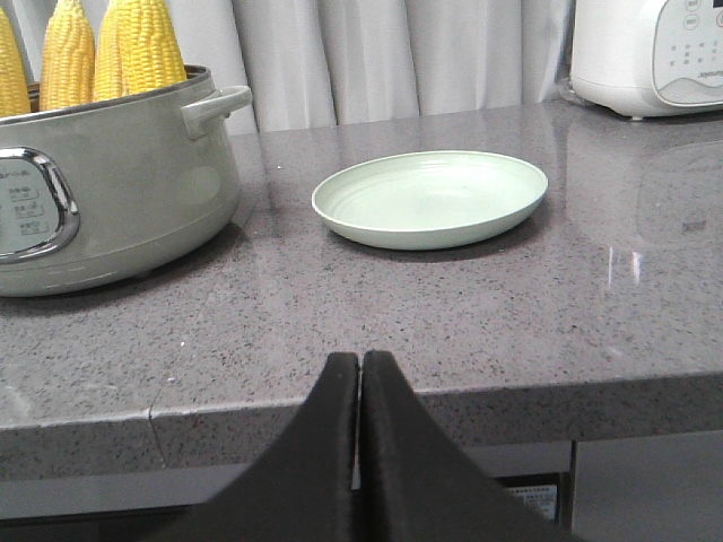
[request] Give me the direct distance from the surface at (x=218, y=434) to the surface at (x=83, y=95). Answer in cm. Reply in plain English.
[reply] roughly 36.0 centimeters
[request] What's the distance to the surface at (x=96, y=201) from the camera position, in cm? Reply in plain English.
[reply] Its depth is about 37.5 centimeters.
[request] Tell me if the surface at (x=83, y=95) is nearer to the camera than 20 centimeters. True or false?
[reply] false
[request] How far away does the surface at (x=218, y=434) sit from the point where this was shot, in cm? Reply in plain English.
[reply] Close to 29.4 centimeters.
